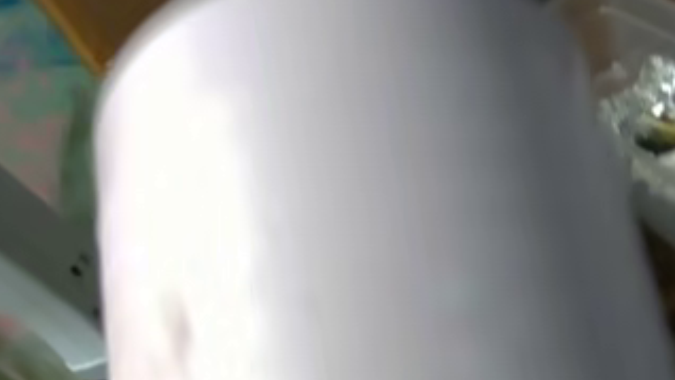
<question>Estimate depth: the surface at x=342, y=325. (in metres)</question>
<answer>0.059</answer>
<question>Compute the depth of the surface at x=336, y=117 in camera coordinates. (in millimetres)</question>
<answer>68</answer>
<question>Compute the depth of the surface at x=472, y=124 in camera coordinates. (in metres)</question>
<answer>0.067</answer>
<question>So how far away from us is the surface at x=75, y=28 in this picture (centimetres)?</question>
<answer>89.7</answer>
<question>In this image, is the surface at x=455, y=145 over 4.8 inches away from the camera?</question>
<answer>no</answer>
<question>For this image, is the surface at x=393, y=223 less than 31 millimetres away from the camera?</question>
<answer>no</answer>
